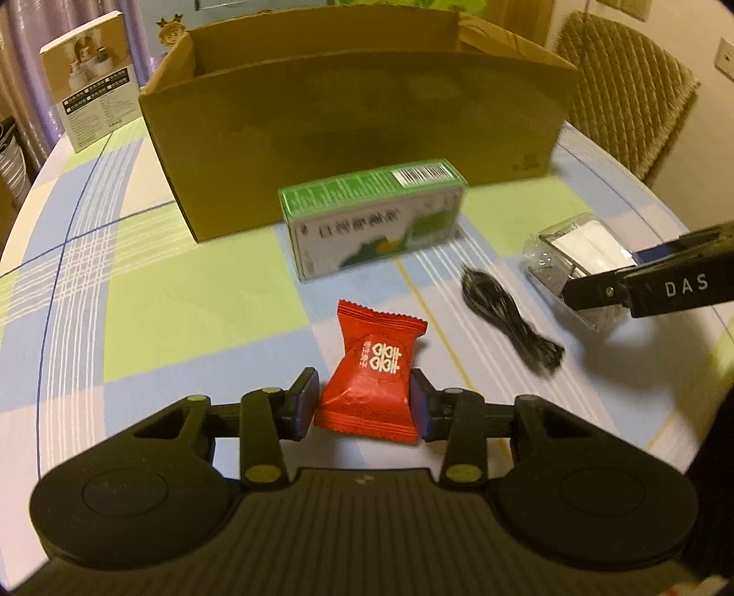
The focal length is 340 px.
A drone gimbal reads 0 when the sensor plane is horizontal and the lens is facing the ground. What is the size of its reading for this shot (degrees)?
35°

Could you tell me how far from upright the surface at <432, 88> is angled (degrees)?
3°

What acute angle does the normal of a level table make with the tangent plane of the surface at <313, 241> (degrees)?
2°

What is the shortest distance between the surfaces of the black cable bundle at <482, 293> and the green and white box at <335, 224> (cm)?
3.0 centimetres

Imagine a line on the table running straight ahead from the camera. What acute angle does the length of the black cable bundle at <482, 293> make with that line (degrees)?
35°

